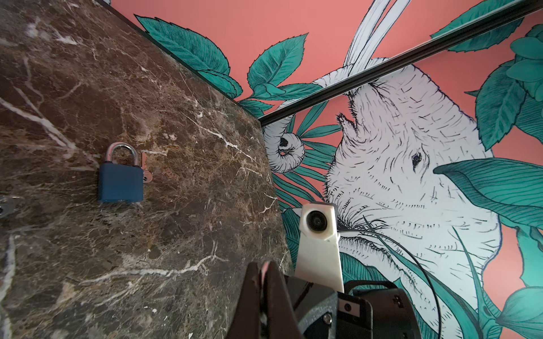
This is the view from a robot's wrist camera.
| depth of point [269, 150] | 83.4 cm |
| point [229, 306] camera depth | 34.3 cm |
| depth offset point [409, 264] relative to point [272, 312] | 53.8 cm |
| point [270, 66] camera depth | 55.8 cm |
